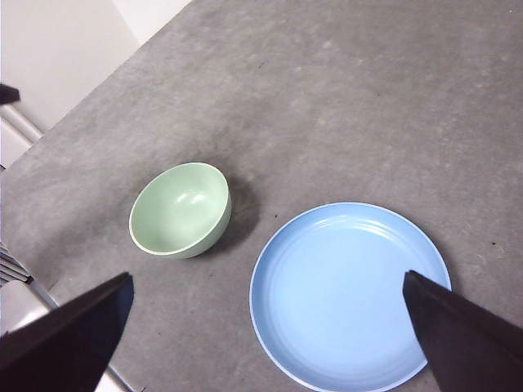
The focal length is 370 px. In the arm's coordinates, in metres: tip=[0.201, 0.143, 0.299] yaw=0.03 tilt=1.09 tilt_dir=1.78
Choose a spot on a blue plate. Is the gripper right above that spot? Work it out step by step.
Blue plate: pixel (347, 295)
Spot straight below the gripper: below the image
Gap right in the image ≈ -0.002 m
Gap up in the image ≈ 0.111 m
Image right, in the arm's axes = (cos(yaw), sin(yaw)) = (cos(0.03), sin(0.03)) = (1.000, 0.030)
Image up, in the arm's axes = (-sin(yaw), cos(yaw)) = (-0.030, 1.000)
Move = gap right × image right + gap up × image up = -0.002 × (1.000, 0.030) + 0.111 × (-0.030, 1.000) = (-0.005, 0.111) m
Goal = tip + move = (0.201, 0.143) + (-0.005, 0.111) = (0.196, 0.254) m
Distance to move = √((-0.005)² + 0.111²) = 0.111 m
Lined up (within 0.02 m)? 0.111 ≥ 0.02, so no
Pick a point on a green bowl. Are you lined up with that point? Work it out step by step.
Green bowl: pixel (181, 209)
Spot straight below the gripper: below the image
Gap right in the image ≈ -0.213 m
Gap up in the image ≈ 0.261 m
Image right, in the arm's axes = (cos(yaw), sin(yaw)) = (cos(0.03), sin(0.03)) = (1.000, 0.030)
Image up, in the arm's axes = (-sin(yaw), cos(yaw)) = (-0.030, 1.000)
Move = gap right × image right + gap up × image up = -0.213 × (1.000, 0.030) + 0.261 × (-0.030, 1.000) = (-0.221, 0.255) m
Goal = tip + move = (0.201, 0.143) + (-0.221, 0.255) = (-0.020, 0.398) m
Distance to move = √((-0.221)² + 0.255²) = 0.337 m
Lined up (within 0.02 m)? 0.337 ≥ 0.02, so no
